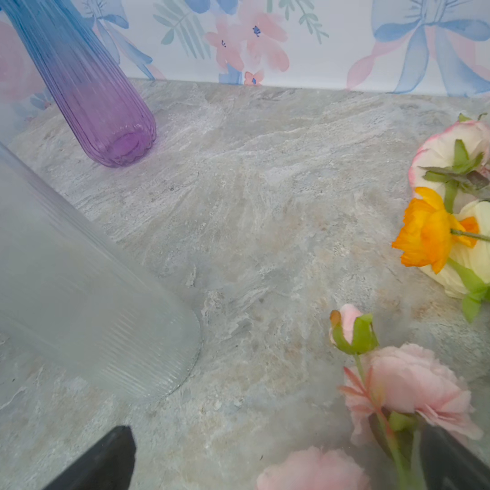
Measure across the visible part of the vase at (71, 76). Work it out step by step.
Real size: about 8.3 cm
Edge pixels: (49, 90), (109, 53)
Apparent size = sqrt((109 - 49)^2 + (90 - 53)^2) = 70 px
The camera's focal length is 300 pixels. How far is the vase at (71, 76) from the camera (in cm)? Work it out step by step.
Depth = focal length * real size / apparent size = 300 * 8.3 / 70 = 35.6 cm
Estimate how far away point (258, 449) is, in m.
0.216
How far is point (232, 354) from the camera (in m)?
0.257
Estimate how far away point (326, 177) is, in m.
0.345
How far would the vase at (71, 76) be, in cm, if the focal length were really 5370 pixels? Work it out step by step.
Depth = focal length * real size / apparent size = 5370 * 8.3 / 70 = 636.7 cm
